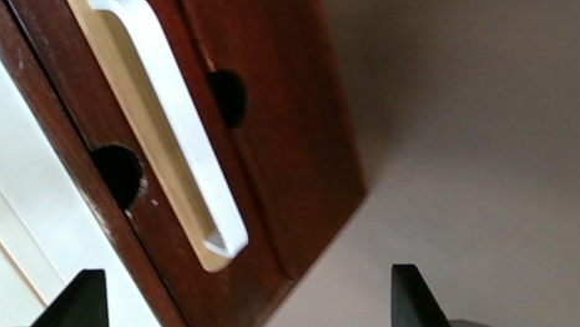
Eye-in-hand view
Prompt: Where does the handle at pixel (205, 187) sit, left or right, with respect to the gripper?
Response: To reach the handle at pixel (205, 187), the hand has to go left.

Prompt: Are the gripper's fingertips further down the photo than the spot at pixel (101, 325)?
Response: No.

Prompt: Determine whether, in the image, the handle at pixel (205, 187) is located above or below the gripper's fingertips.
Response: In the image, the handle at pixel (205, 187) is above the gripper's fingertips.

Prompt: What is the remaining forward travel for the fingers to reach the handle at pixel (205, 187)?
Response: To be level with the handle at pixel (205, 187), the gripper must still advance 97 millimeters.

